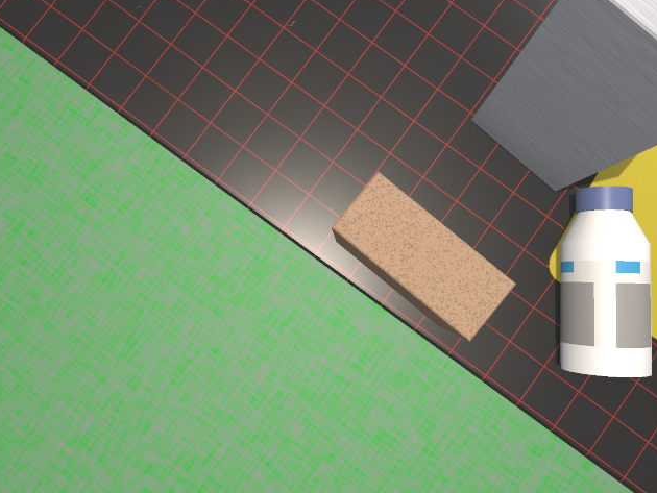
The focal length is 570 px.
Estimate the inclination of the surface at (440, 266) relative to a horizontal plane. About 0°
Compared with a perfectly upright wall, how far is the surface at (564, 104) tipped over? About 0°
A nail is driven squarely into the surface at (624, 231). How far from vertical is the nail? About 28°
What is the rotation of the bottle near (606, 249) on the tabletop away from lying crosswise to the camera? About 88°
